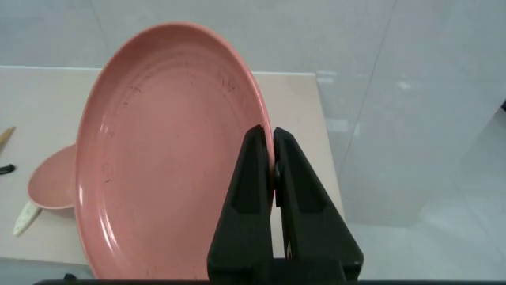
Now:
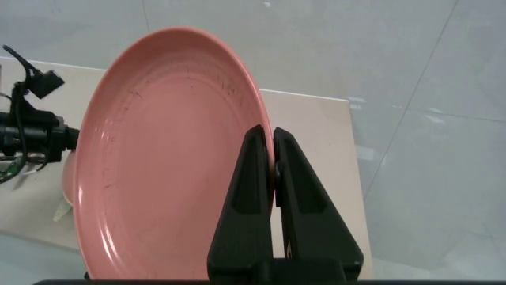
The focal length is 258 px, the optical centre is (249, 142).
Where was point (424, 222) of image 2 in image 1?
[398, 185]
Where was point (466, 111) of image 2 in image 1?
[426, 74]
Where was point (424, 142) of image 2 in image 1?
[391, 108]
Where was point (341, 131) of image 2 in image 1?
[310, 105]
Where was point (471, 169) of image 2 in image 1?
[436, 129]
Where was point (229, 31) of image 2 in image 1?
[185, 12]
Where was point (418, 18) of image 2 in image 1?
out of view
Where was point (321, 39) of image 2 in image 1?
[281, 13]
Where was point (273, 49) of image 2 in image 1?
[233, 28]
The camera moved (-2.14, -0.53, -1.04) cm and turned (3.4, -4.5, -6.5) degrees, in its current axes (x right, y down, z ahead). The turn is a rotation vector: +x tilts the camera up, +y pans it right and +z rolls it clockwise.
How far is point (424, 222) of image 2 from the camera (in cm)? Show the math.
Match in image 1: (398, 185)
Lens distortion: small
With the camera's turn undone = (398, 185) rotated by (-3.4, 4.5, 6.5) degrees = (421, 222)
Parallax in x = 421 - 424 = -3 px, too small to triangulate
Depth by eye ≈ 101.0 cm
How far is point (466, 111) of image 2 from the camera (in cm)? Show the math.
Match in image 1: (426, 74)
Lens distortion: too large to triangulate
Depth by eye ≈ 70.7 cm
